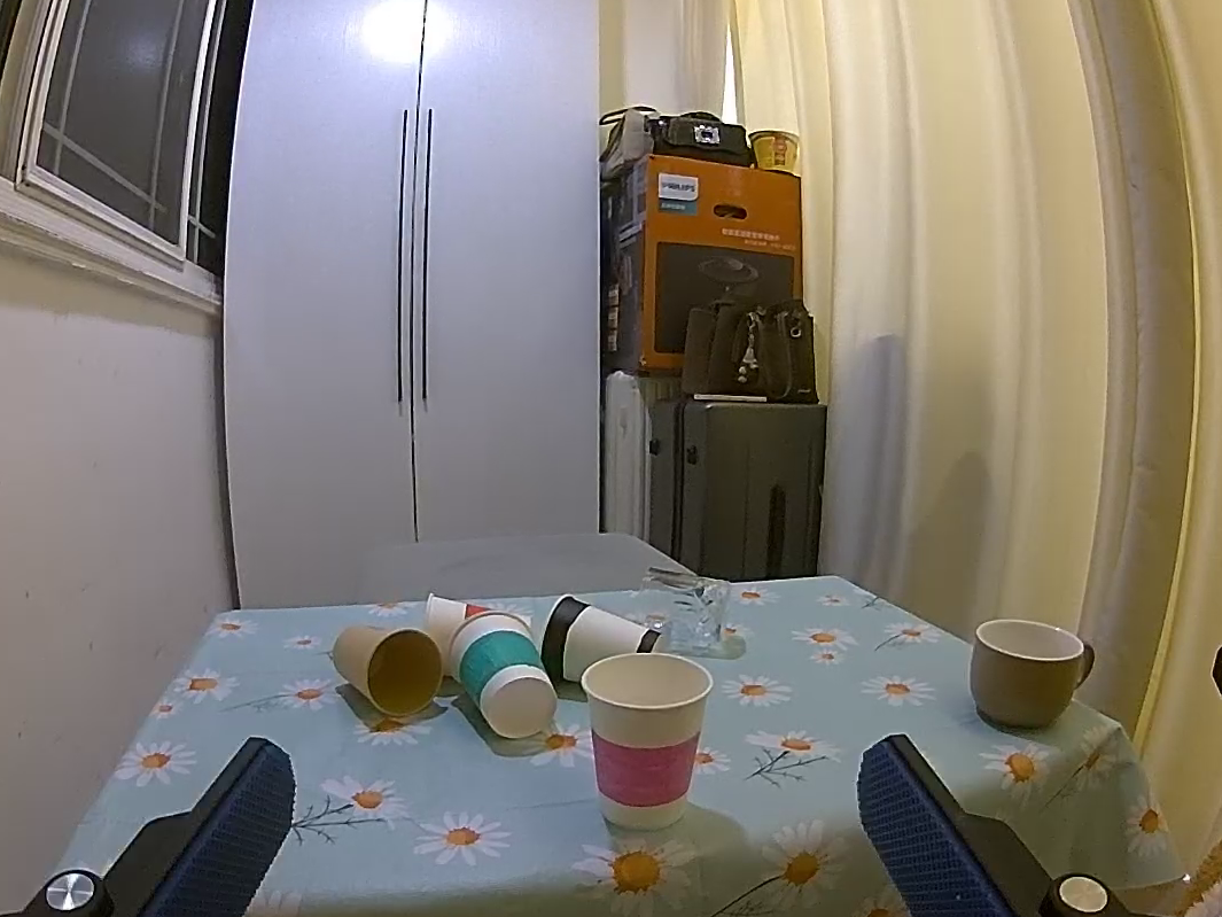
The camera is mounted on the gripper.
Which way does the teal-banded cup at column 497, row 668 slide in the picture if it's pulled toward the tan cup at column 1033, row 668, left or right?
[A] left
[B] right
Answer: B
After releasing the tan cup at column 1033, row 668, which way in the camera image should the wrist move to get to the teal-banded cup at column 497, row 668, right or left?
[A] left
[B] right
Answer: A
